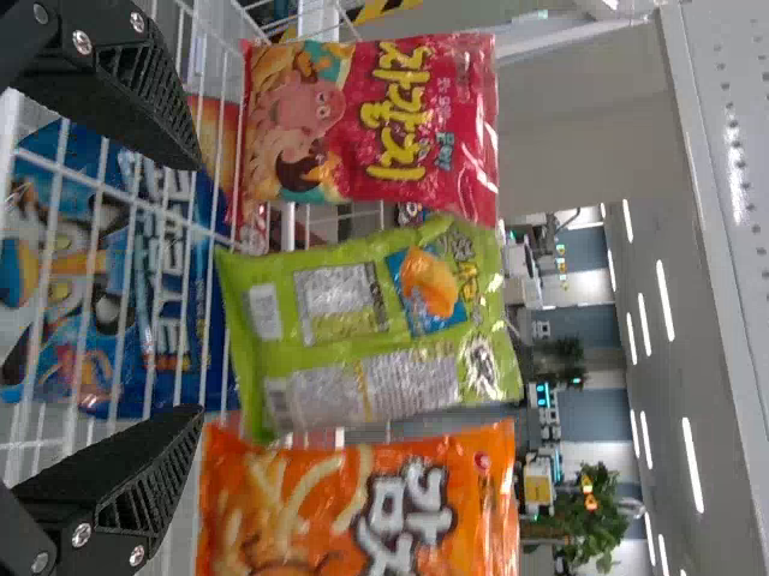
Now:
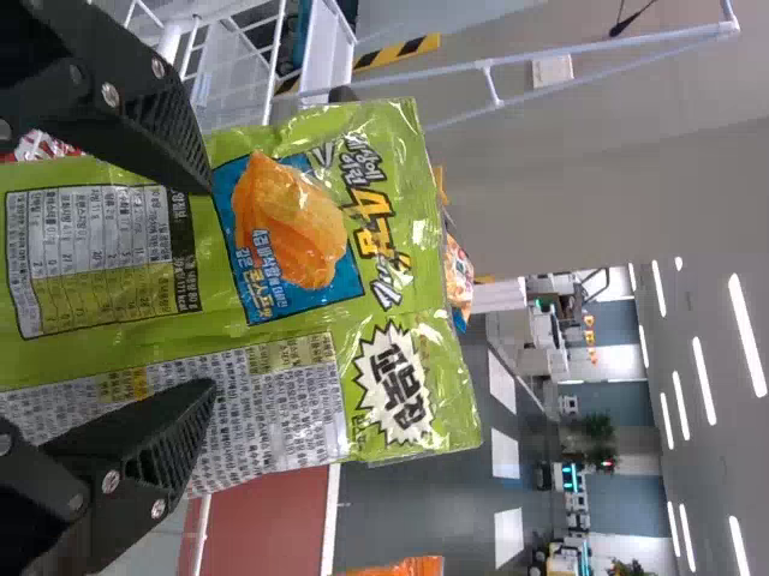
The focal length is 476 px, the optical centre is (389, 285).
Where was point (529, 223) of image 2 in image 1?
[510, 173]
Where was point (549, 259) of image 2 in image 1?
[528, 204]
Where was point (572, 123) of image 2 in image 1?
[550, 82]
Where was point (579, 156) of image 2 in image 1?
[556, 114]
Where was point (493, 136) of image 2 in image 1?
hidden
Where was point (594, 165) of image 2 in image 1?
[569, 121]
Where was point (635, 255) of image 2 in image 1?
[604, 197]
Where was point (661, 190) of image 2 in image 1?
[627, 141]
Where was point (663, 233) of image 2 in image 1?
[629, 178]
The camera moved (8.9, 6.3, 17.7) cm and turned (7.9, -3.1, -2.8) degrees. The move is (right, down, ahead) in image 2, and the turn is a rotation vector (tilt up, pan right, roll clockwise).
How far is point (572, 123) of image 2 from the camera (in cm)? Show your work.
Same point in image 1: (550, 82)
Lens distortion: small
With the camera's turn undone = (550, 82) rotated by (-7.9, 3.1, 2.8) degrees = (579, 161)
Shift in y = 161 - 123 = 38 px
Pixels from centre = 161 - 285 = -124 px
Depth = (focal length · move down - pixels from centre · move ahead) / shift = (476 · 6.3 - (-124) · 17.7) / 38 = (2998.8 - (-2194.8)) / 38 = 5193.6 / 38 = 136.7 cm
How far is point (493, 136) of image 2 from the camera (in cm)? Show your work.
Same point in image 1: hidden, so can't triangulate
Depth ≈ 148.3 cm
